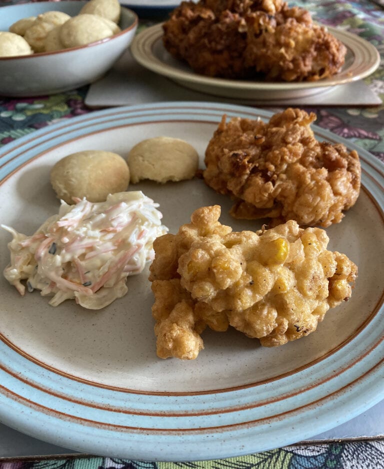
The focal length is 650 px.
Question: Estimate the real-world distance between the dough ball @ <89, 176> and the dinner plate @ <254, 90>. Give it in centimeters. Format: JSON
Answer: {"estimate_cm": 18}

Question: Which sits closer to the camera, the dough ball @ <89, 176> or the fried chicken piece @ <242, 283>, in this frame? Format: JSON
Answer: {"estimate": "fried chicken piece"}

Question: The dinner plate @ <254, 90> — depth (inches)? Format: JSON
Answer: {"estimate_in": 22}

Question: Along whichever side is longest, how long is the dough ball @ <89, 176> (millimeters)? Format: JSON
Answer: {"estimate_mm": 55}

